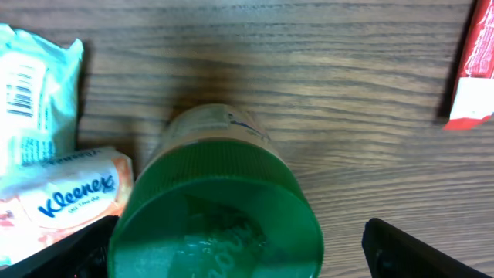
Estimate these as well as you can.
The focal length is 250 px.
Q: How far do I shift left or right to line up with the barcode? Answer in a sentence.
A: The off-center distance of the barcode from the gripper centerline is 3.9 in to the left.
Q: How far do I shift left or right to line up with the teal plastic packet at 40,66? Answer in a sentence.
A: The off-center distance of the teal plastic packet at 40,66 from the gripper centerline is 3.6 in to the left.
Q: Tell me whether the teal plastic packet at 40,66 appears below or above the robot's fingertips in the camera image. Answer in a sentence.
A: In the camera image, the teal plastic packet at 40,66 is above the robot's fingertips.
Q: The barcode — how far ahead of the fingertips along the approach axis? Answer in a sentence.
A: The fingertips would draw level with the barcode after a forward move of 1.5 in.
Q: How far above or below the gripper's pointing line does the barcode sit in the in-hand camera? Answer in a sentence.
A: The up/down offset of the barcode from the tool axis, in the gripper frame, is 1.8 in up.
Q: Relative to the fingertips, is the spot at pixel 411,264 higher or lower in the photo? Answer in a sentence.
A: In the photo, the spot at pixel 411,264 appears lower than the fingertips.
